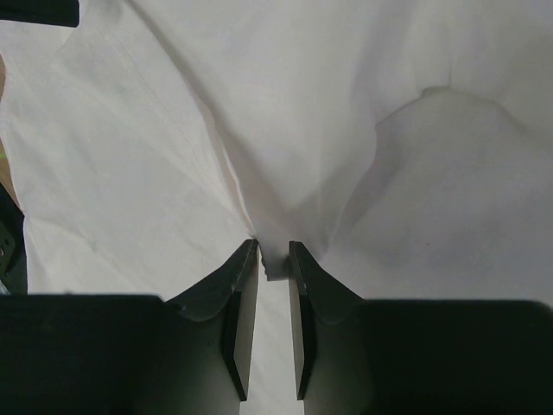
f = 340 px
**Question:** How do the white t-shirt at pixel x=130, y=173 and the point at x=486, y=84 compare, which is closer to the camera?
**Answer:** The point at x=486, y=84.

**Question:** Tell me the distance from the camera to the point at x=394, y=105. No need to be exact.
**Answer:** 0.12 m.

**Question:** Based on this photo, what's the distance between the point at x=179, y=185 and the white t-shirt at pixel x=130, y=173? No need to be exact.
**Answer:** 0.04 m.

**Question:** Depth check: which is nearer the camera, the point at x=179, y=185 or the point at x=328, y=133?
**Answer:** The point at x=328, y=133.

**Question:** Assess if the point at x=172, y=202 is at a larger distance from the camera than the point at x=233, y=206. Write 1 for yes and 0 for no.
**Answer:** 1

